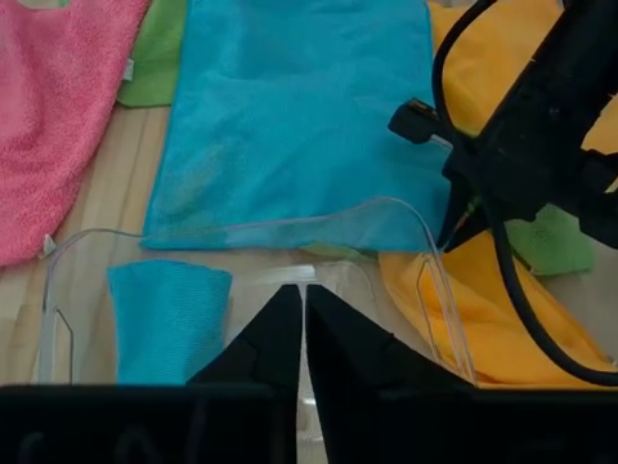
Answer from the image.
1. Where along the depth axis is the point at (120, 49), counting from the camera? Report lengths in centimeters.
Approximately 40.5 centimeters
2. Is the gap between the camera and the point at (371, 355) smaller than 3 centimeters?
No
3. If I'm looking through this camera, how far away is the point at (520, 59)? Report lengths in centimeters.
Approximately 50.4 centimeters
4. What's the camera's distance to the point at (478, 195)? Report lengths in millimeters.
Approximately 322 millimeters
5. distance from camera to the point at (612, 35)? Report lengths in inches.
Approximately 10.1 inches
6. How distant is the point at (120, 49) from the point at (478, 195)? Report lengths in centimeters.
Approximately 36.2 centimeters
